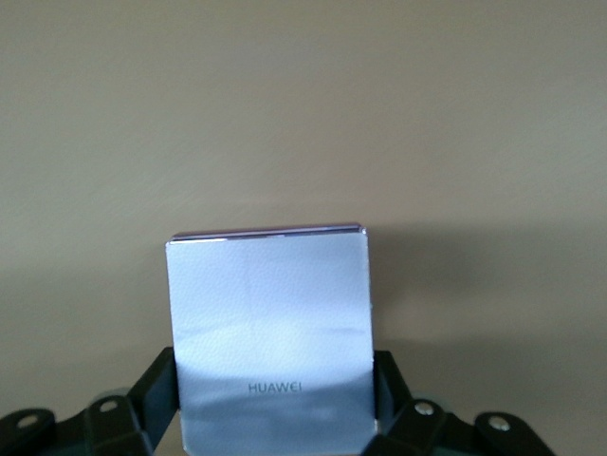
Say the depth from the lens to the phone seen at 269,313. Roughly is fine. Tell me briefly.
Around 13 centimeters.
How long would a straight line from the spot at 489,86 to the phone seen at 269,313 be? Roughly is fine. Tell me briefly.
Roughly 14 centimeters in a straight line.
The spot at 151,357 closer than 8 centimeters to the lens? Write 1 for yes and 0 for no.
0
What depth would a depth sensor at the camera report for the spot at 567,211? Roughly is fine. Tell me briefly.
Roughly 16 centimeters.
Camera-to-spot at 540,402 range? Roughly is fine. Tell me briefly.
17 centimeters or so.
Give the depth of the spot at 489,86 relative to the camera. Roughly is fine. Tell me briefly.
Roughly 16 centimeters.
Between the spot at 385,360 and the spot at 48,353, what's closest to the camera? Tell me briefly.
The spot at 385,360 is the nearer one.
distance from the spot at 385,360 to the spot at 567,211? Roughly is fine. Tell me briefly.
Approximately 11 centimeters.
